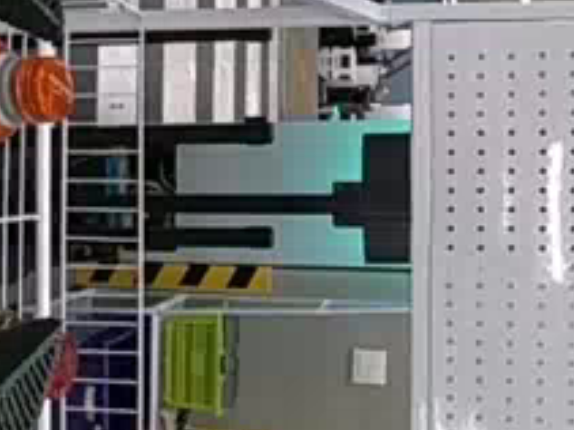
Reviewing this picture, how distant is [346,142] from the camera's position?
219.7cm

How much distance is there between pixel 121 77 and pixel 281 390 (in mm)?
1303

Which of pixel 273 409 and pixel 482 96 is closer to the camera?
pixel 482 96

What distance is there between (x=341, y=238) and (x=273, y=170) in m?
0.36

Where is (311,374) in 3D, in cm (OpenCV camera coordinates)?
(9.1, 58.0, 219.6)

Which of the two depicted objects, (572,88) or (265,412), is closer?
(572,88)

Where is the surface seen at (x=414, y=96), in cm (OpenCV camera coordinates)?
(10.9, -10.1, 49.7)

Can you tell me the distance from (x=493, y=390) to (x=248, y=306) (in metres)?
1.77

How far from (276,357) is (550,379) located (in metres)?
1.79

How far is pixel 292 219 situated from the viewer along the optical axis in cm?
222.4

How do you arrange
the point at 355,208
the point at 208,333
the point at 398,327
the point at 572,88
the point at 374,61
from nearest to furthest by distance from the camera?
1. the point at 572,88
2. the point at 355,208
3. the point at 208,333
4. the point at 398,327
5. the point at 374,61

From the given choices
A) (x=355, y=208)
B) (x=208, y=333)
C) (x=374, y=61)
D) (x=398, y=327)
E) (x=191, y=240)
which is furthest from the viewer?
(x=374, y=61)

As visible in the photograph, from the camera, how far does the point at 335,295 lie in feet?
7.20

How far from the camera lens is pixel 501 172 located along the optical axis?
49.0cm

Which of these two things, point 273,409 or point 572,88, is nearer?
point 572,88

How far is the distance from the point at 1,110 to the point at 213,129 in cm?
142.3

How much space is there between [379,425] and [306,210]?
108.3 centimetres

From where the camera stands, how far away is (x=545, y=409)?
0.49 meters

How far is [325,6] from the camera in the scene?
0.44 m

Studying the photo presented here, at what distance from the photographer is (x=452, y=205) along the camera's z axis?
499 millimetres

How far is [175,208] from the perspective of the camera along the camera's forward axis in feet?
4.89

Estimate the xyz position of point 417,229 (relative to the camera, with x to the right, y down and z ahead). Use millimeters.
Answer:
(112, 12, 504)

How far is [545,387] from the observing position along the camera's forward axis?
495mm
